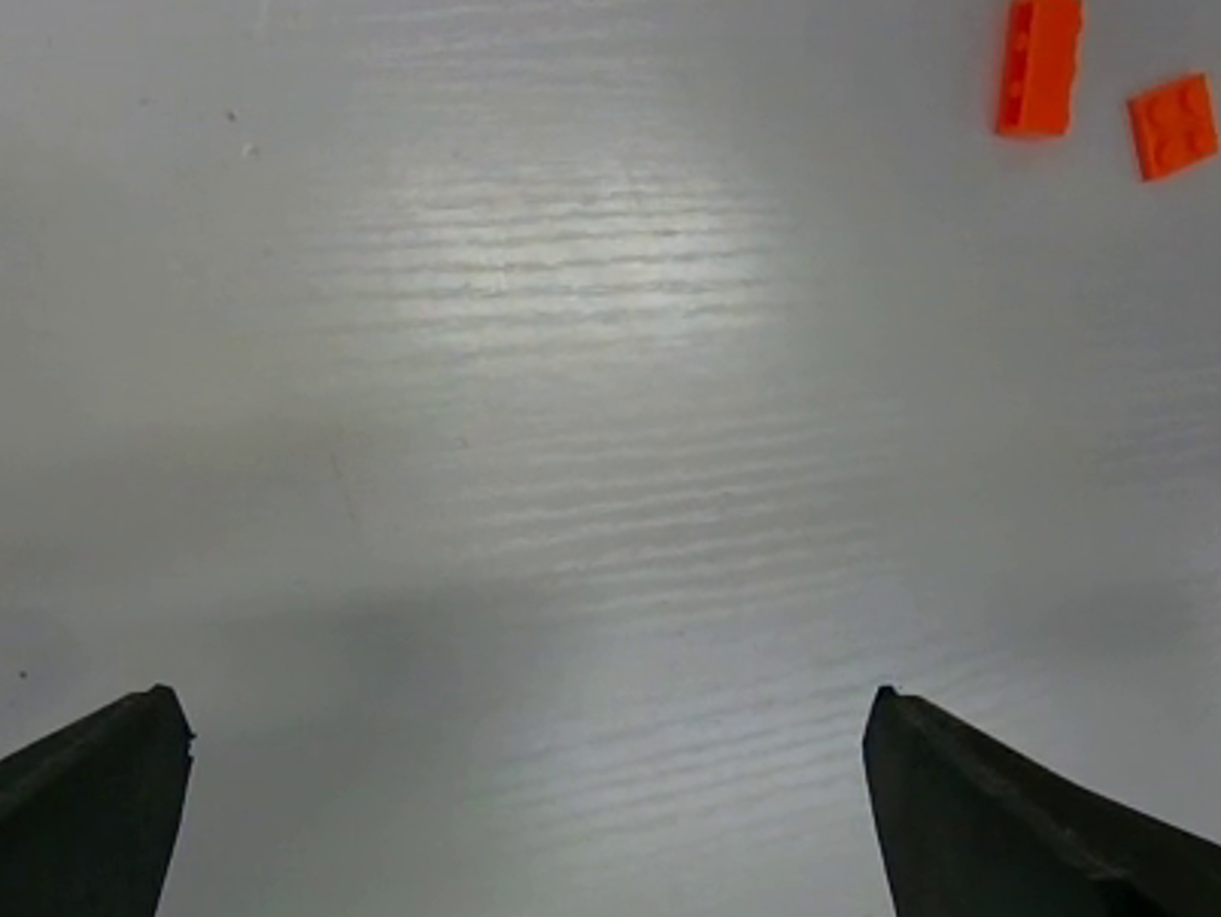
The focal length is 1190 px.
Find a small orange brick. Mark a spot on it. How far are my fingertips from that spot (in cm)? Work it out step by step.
Where the fingertips would meet: at (519, 721), depth ~ 14.9 cm
Small orange brick: at (1173, 116), depth ~ 22.9 cm
Ahead = object depth - fingertip depth = 22.9 - 14.9 = 8.0 cm
Right of the fingertips ~ 12.3 cm
Down from the fingertips ~ -10.7 cm
Straight-line distance = sqrt(ahead**2 + right**2 + down**2) = sqrt(8.0**2 + 12.3**2 + (-10.7)**2) = 18.2 cm
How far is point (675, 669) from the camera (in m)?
0.224
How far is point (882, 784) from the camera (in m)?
0.142
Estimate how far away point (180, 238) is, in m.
0.183
